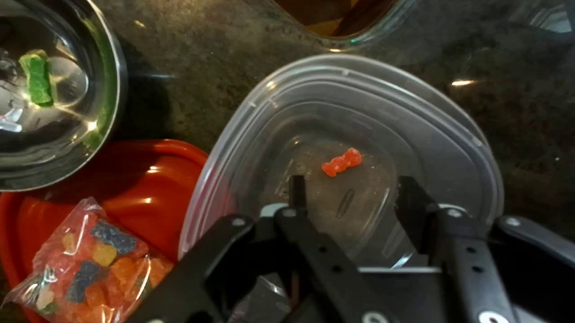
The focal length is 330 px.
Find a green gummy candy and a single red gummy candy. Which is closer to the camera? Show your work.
Green gummy candy: pixel (38, 80), depth ≈ 21.2 cm
Single red gummy candy: pixel (342, 162), depth ≈ 24.4 cm
Comparison: 21.2 < 24.4
Answer: green gummy candy
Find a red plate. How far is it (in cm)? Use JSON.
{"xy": [166, 175], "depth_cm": 23.3}
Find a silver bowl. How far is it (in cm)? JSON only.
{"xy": [112, 90], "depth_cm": 17.7}
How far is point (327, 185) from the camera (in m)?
0.252
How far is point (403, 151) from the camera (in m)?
0.229
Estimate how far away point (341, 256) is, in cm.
9.3
